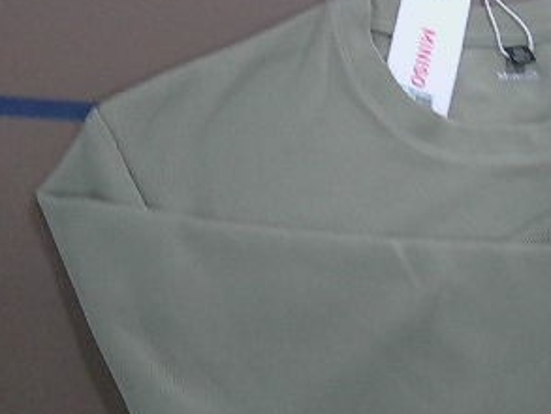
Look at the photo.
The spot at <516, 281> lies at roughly 42.6 centimeters from the camera.
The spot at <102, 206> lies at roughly 42.3 centimeters from the camera.
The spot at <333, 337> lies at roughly 40.8 centimeters from the camera.
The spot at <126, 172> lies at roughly 43.0 centimeters from the camera.
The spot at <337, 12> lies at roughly 47.3 centimeters from the camera.
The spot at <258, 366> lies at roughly 40.1 centimeters from the camera.
